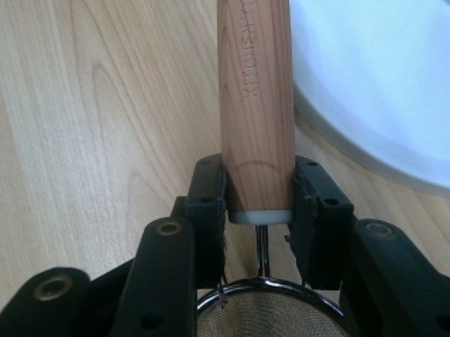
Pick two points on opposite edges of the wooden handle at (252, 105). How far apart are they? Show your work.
Actual span ≈ 2.3 cm
Endpoints: (220, 106), (292, 104)
Span in the image = √((292 − 220)² + (106 − 104)²) = 72 px
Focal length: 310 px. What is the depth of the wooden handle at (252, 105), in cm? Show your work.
Distance = focal length × actual span / span in the image = 310 × 2.3 / 72 = 9.9 cm
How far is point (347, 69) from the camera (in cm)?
14.8
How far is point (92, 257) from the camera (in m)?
0.134
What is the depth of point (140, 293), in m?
0.052
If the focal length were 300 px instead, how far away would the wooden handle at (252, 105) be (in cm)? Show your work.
Distance = focal length × actual span / span in the image = 300 × 2.3 / 72 = 9.6 cm
